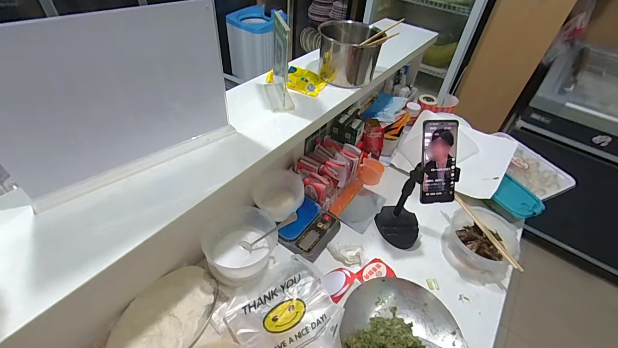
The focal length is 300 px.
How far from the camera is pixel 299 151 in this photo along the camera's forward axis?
0.83 meters

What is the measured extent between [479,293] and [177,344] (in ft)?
2.04

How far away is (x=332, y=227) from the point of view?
0.73m

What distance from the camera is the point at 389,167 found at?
93.7 cm

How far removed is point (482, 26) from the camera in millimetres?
1578

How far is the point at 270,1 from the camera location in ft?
7.33

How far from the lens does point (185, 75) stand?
1.440ft

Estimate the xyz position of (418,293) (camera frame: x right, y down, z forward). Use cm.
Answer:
(22.4, 24.3, 61.1)

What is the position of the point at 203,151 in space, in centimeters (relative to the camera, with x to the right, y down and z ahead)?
(-17.5, -3.7, 49.7)

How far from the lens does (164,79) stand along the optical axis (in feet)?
1.40

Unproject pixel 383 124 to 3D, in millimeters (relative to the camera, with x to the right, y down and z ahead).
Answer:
(236, -156, 942)

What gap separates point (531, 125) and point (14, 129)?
1770mm

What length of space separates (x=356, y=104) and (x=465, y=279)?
1.856ft

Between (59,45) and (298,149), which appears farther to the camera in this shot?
(298,149)

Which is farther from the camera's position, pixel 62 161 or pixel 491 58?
pixel 491 58

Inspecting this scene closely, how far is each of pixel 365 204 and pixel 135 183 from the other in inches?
22.09

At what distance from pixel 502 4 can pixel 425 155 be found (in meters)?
1.44

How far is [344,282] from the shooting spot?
25.16 inches

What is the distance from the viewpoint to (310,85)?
0.68 meters

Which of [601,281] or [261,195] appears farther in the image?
[601,281]

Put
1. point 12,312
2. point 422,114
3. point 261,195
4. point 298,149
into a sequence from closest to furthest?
point 12,312 < point 261,195 < point 298,149 < point 422,114

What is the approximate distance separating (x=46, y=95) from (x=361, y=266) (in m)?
0.62

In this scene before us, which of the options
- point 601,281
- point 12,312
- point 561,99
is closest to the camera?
point 12,312
